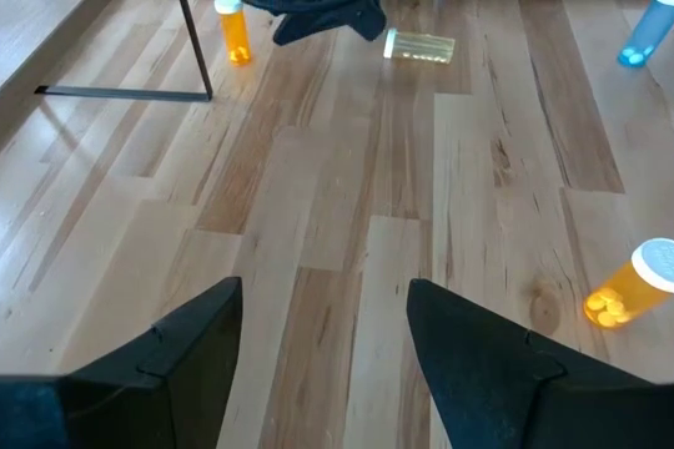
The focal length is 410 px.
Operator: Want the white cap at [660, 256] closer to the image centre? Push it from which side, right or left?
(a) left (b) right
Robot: b
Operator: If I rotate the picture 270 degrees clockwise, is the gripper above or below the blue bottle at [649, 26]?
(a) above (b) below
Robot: b
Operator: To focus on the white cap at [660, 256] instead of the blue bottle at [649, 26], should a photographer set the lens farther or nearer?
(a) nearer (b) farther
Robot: a
